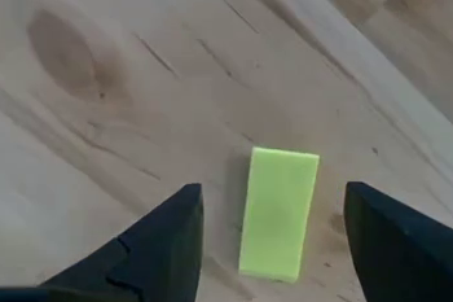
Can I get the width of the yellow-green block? 0.8 inches
